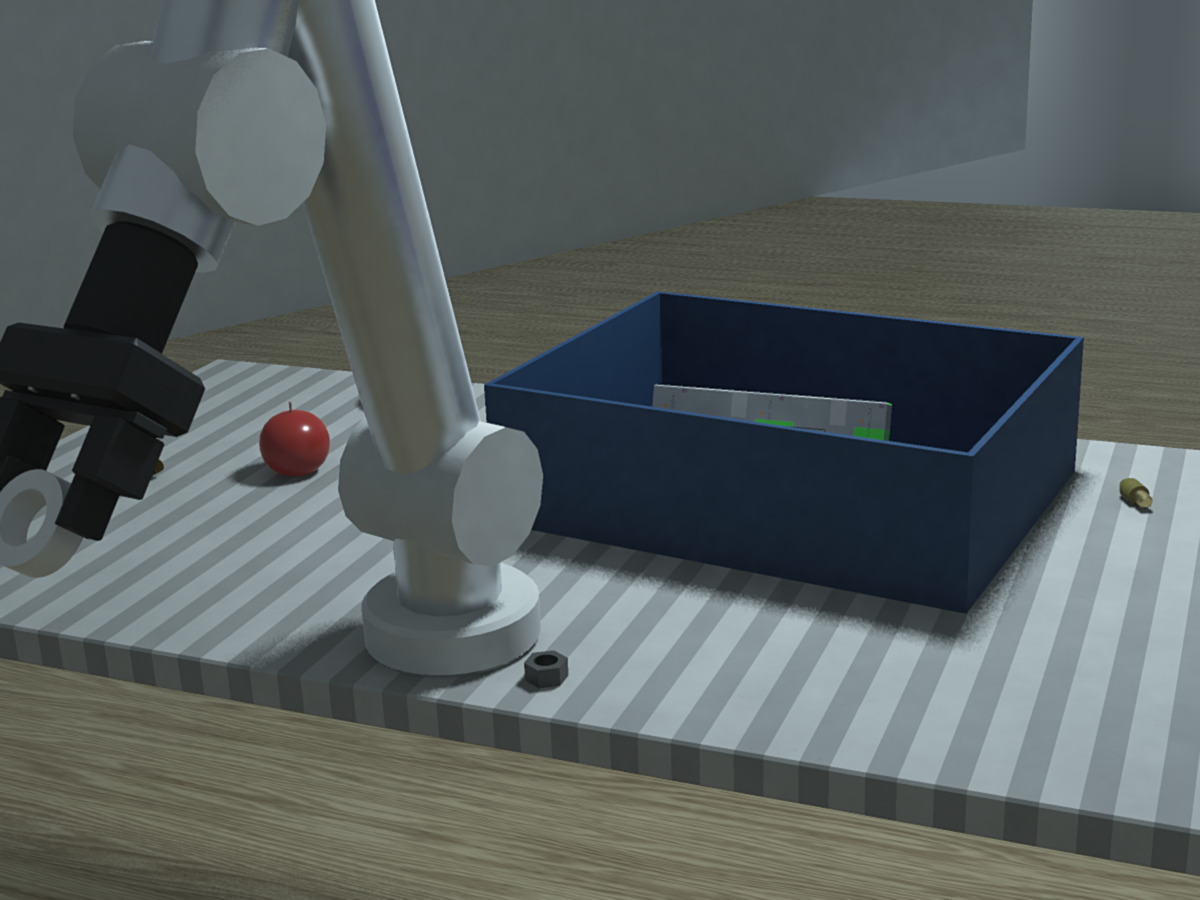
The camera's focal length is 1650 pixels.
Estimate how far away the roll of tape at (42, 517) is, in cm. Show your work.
Actual span ≈ 5.6 cm
Edges: (42, 470), (42, 576)
Apparent span = 576 − 470 = 106 px
Distance from the camera = focal length × actual span ÷ apparent span = 1650 × 5.6 ÷ 106 = 87.2 cm
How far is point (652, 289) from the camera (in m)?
4.826
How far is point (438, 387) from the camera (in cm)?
105.2
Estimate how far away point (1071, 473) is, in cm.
140.0
